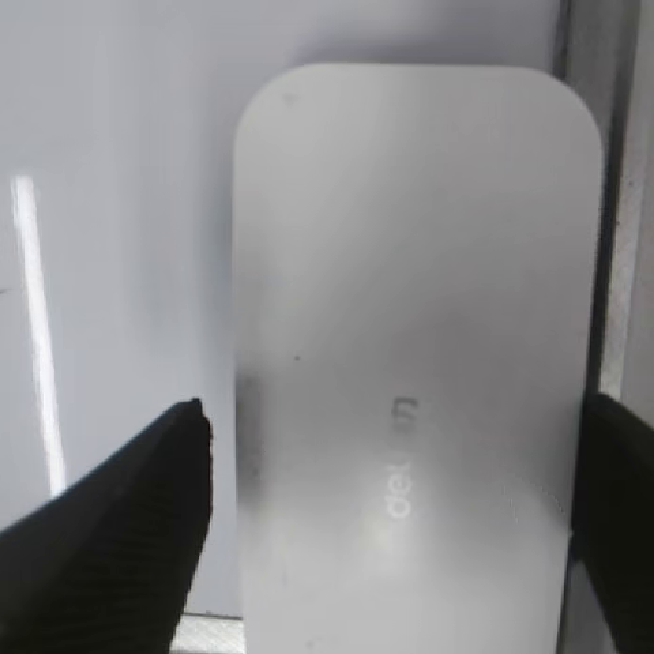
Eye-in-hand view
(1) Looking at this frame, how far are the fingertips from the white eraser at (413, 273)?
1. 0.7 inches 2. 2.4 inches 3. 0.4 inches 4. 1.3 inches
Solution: 4
